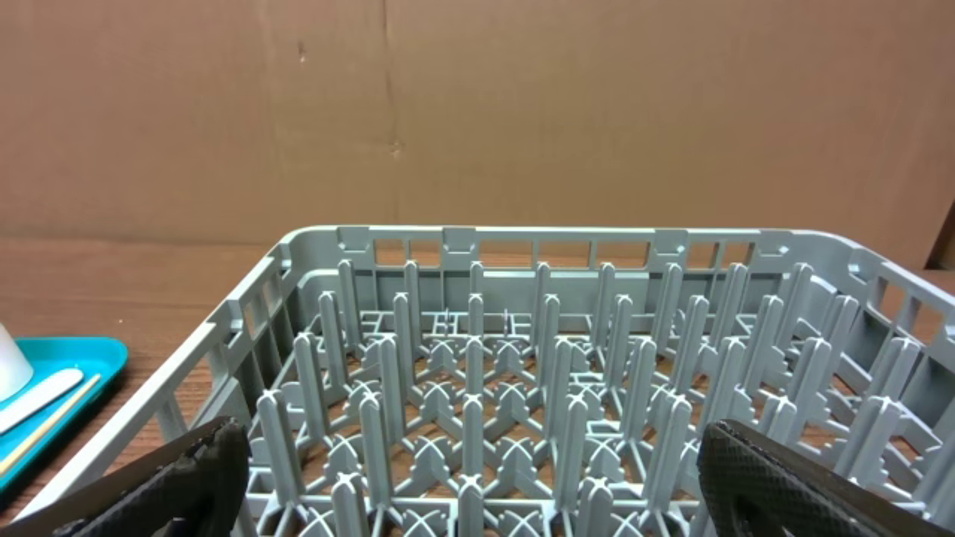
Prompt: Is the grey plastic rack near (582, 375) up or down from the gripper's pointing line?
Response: Down.

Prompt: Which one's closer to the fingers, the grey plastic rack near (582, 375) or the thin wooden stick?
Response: The grey plastic rack.

